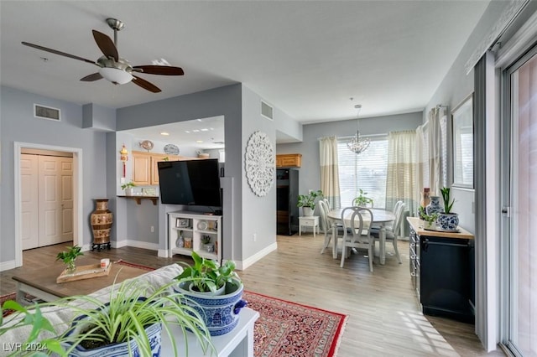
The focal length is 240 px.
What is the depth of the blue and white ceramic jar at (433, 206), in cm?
262.9
